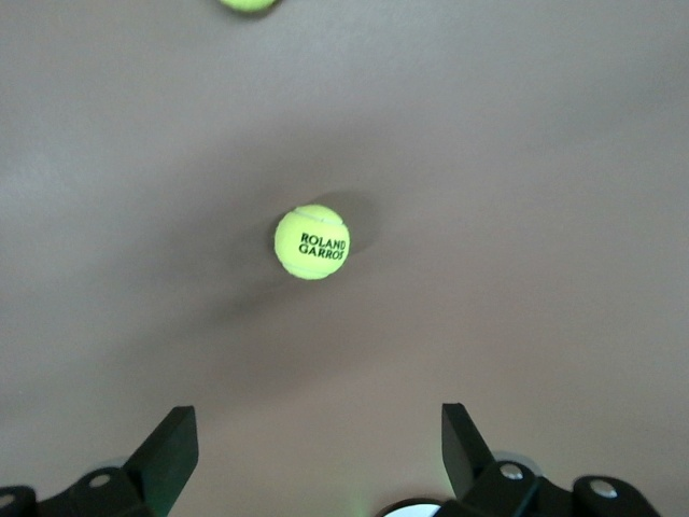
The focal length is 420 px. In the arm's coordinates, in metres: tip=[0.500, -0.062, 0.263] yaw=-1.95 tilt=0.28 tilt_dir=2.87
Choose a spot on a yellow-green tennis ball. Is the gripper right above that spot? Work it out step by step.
Yellow-green tennis ball: pixel (312, 236)
Spot straight below the gripper: (323, 232)
Gap right in the image ≈ -0.010 m
Gap up in the image ≈ -0.002 m
Image right, in the arm's axes = (cos(yaw), sin(yaw)) = (cos(-1.95), sin(-1.95)) = (-0.370, -0.929)
Image up, in the arm's axes = (-sin(yaw), cos(yaw)) = (0.929, -0.370)
Move = gap right * image right + gap up * image up = -0.010 * (-0.370, -0.929) + (-0.002) * (0.929, -0.370) = (0.002, 0.010) m
Target = tip + move = (0.500, -0.062) + (0.002, 0.010) = (0.502, -0.052) m
Distance to move = sqrt(0.002^2 + 0.010^2) = 0.010 m
Lined up (within 0.02 m)? 0.010 < 0.02, so yes
